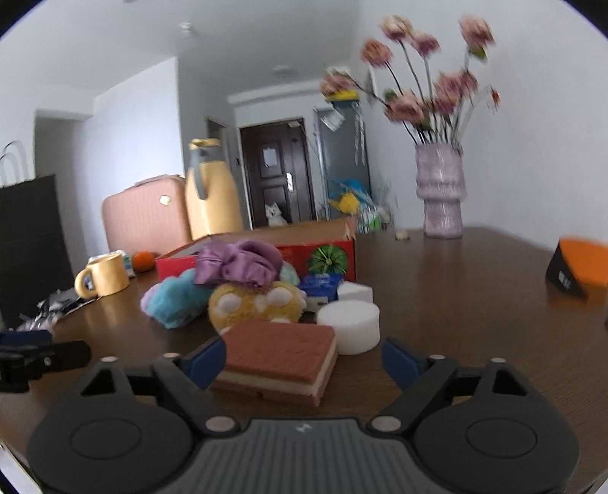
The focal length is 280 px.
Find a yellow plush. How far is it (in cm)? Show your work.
Location: (253, 304)
Edge pixels: (208, 311), (304, 296)
Size in pixels = √((304 - 208)² + (311 - 296)²) = 97 px
Physical size ≈ 9.9 cm
Depth = focal length × physical size / size in pixels = 280 × 9.9 / 97 = 28.6 cm
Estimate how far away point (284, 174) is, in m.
4.546
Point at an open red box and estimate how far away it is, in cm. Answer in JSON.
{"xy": [296, 258], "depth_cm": 39.0}
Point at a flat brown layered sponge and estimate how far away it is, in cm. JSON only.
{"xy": [279, 355], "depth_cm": 20.1}
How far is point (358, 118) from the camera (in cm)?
274.2
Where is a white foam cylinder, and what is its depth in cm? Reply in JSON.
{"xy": [350, 323], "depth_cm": 23.4}
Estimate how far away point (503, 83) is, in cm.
45.2
